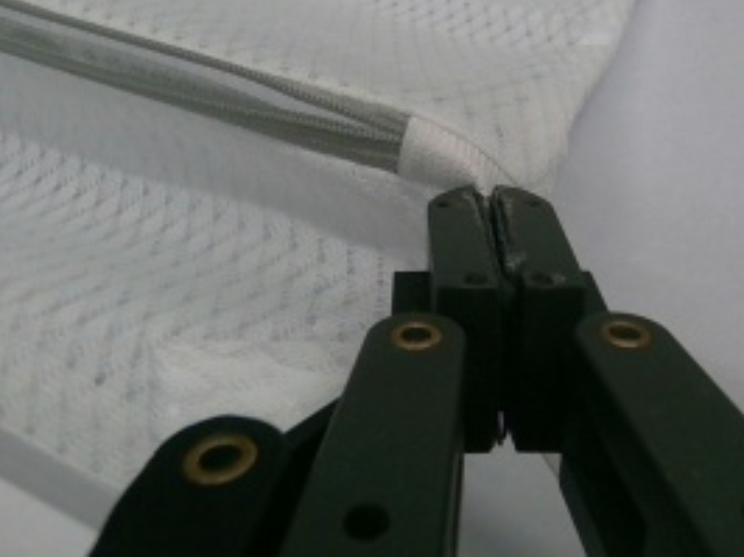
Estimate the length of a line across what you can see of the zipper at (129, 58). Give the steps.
Actual size ≈ 1.5 cm
Endpoints: (120, 88), (136, 37)
Size in the image = sqrt((136 - 120)^2 + (88 - 37)^2) = 53 px
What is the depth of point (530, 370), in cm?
7.8
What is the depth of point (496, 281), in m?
0.079
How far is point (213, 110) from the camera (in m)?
0.166
